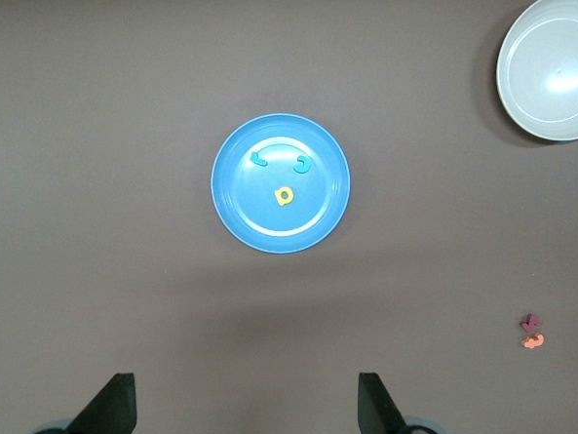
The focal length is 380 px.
Move the end effector until it points at the blue plate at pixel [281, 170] — how far in each direction, sideways and vertical? Roughly is fine. Tell me briefly.
Roughly 1 in right and 5 in up.

What's the approach distance from the fingertips to the blue plate? Roughly is fine. Tell me briefly.
16 in in the pointing direction.

